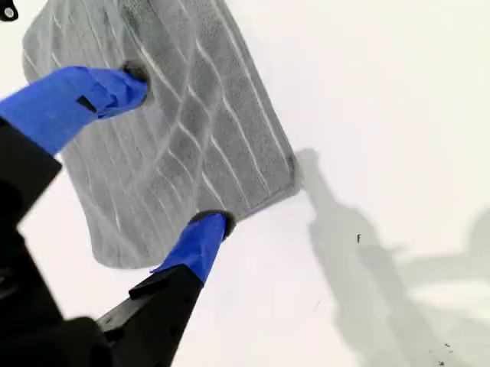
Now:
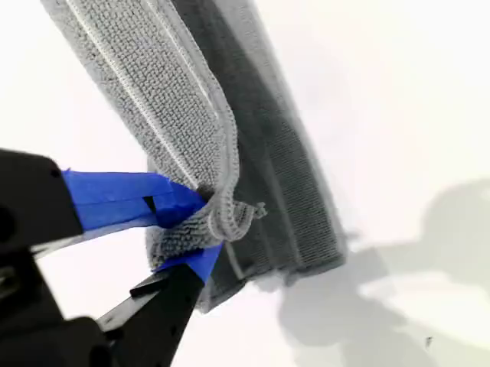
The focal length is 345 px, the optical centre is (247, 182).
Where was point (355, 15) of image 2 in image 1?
out of view
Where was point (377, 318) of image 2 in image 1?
[327, 231]
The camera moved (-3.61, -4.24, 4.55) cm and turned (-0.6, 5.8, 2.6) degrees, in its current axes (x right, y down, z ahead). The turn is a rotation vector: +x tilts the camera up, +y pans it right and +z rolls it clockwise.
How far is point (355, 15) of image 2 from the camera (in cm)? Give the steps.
In image 1: out of view, so can't triangulate
Depth by eye ≈ 17.2 cm
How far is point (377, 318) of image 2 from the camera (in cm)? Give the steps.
In image 1: (327, 231)
Lens distortion: small
Corrected for the turn = (327, 231) rotated by (0.6, -5.8, -2.6) degrees = (293, 224)
Parallax in y = 224 − 318 = -94 px
Pixels from centre = 224 − 182 = 42 px
Depth = (focal length × move down − pixels from centre × move ahead) ÷ parallax = (345 × (-4.24) − 42 × 4.55) ÷ (-94) = (-1462.8 − 191.1) ÷ (-94) = -1653.9 ÷ (-94) = 17.6 cm
